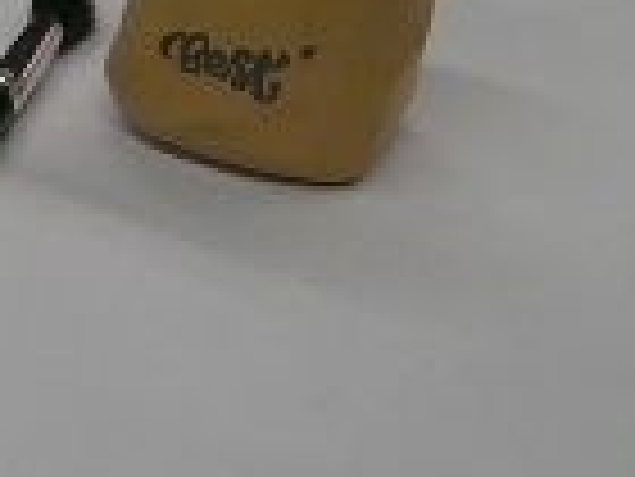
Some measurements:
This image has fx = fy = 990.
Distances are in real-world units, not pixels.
Operator: Measure how far pixel column 437, row 283 and pixel column 573, row 6 are from each other.
Robot: 7.5 in.
Operator: Report the depth value at pixel column 573, row 6.
Robot: 15.3 in.
Operator: From where this photo was taken, how far away is pixel column 156, row 56?
Robot: 9.8 in.
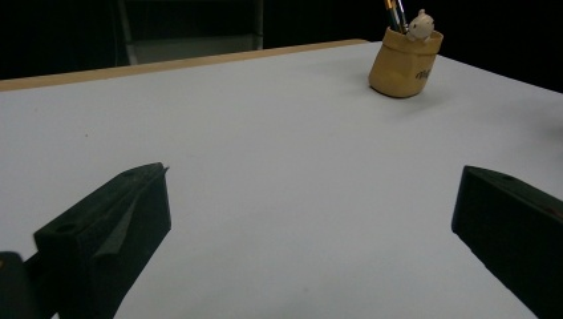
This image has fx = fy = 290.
Operator: Measure how far pixel column 450, row 279 and pixel column 158, row 150 are from each other.
Robot: 9.6 in.
Operator: Report the depth value at pixel column 248, row 63.
Robot: 18.3 in.
Operator: From where this photo was taken, how far away is pixel column 380, row 186?
Robot: 9.6 in.
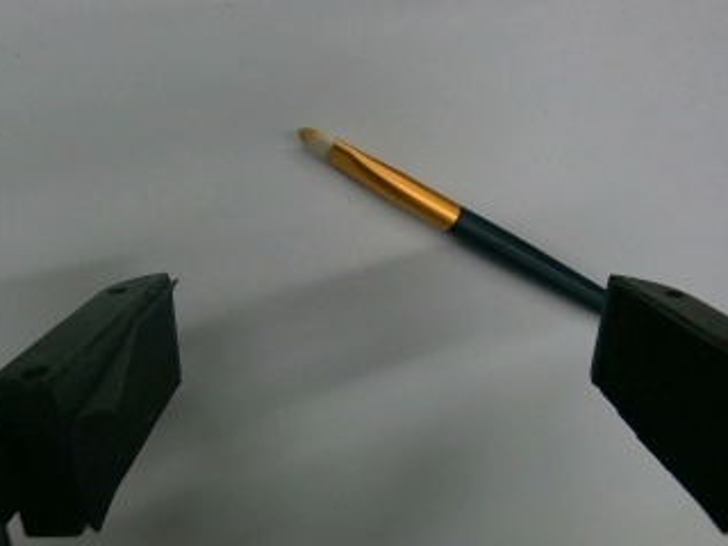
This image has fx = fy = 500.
Operator: Measure how far pixel column 303, row 235 and pixel column 85, row 435 are from each other.
Robot: 2.7 in.
Operator: Report the depth value at pixel column 85, row 435.
Robot: 2.4 in.
Operator: From where this photo was taken, how far away is pixel column 290, row 456?
Robot: 4.5 in.
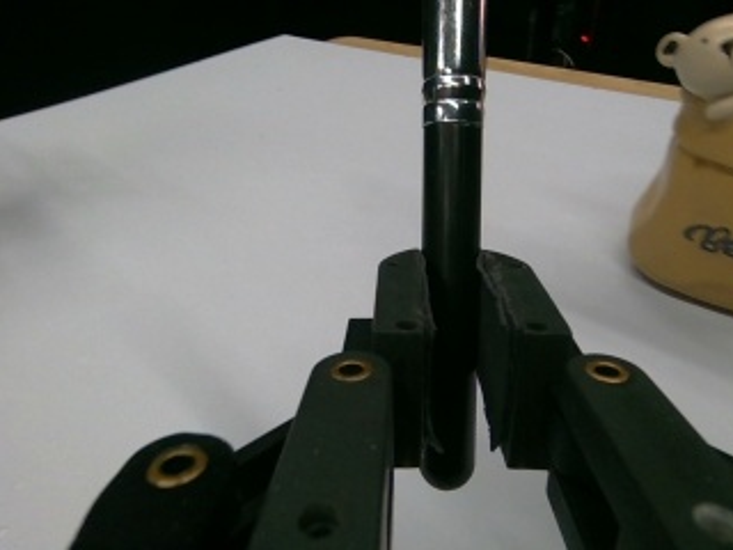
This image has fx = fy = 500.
Operator: Measure how far pixel column 486, row 115 and pixel column 699, row 317 are from each other.
Robot: 9.2 in.
Operator: Report the depth value at pixel column 699, row 317.
Robot: 7.2 in.
Operator: From where this photo was taken, how far away is pixel column 486, row 115?
Robot: 14.5 in.
